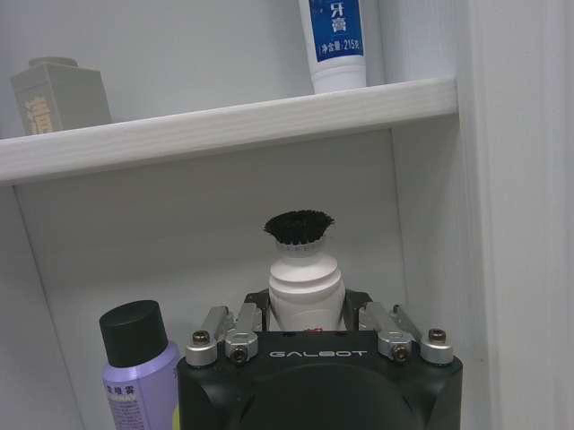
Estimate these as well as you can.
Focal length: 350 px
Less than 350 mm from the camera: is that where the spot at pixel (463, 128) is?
yes
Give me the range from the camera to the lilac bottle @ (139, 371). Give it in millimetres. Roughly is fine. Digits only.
200
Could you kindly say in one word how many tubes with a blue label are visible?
One
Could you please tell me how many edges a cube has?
A cube has twelve edges.
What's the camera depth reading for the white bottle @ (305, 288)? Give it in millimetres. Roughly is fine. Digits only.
174
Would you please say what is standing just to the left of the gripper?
A purple bottle with a black lid
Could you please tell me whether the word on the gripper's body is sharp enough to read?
Yes, the lettering on the gripper is clear enough to read.
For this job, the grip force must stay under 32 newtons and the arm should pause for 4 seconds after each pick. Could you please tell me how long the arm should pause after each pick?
The arm should pause for 4 seconds after each pick.
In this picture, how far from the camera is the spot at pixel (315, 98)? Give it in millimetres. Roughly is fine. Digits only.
160
